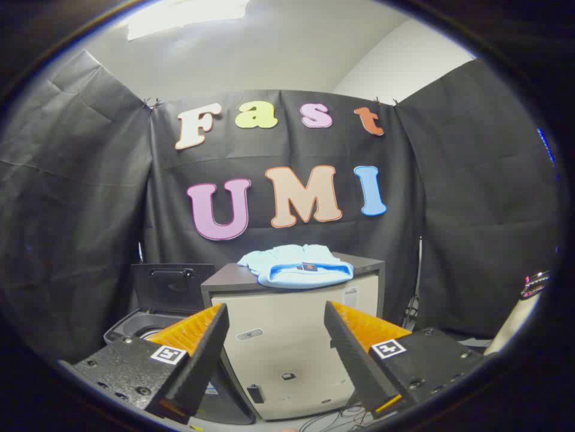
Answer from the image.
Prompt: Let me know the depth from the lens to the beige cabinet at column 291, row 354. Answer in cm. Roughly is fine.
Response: 34 cm.

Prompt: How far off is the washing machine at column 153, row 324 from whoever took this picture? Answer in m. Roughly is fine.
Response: 0.46 m.

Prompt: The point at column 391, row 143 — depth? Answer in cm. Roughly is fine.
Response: 104 cm.

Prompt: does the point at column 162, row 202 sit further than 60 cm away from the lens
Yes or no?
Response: Yes.

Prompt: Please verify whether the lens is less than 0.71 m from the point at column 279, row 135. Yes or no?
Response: No.

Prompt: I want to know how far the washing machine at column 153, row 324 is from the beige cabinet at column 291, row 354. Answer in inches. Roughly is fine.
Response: 19 in.

